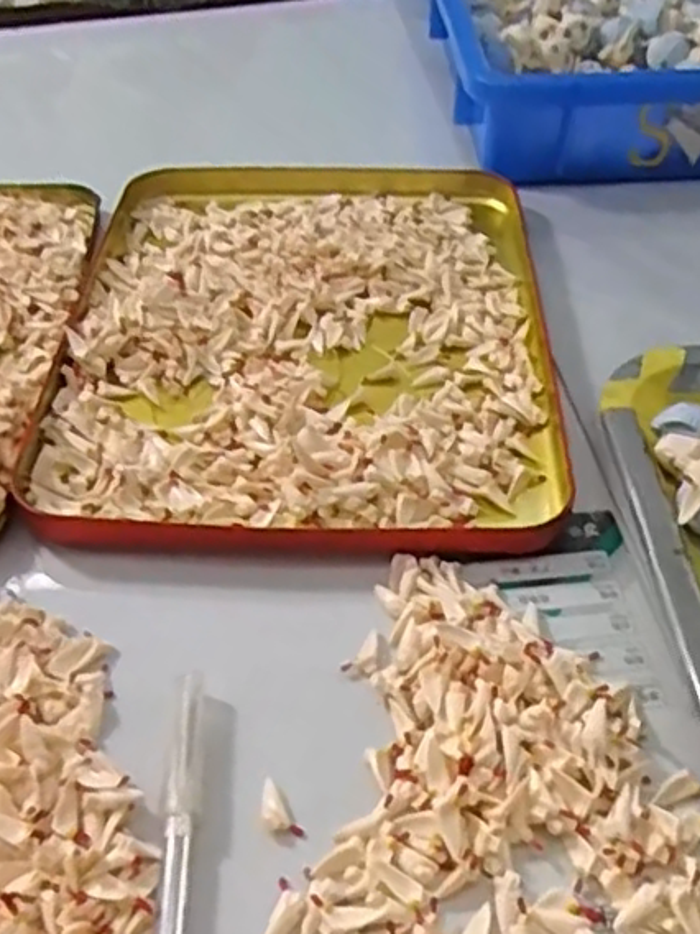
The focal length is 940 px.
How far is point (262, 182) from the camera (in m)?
0.405
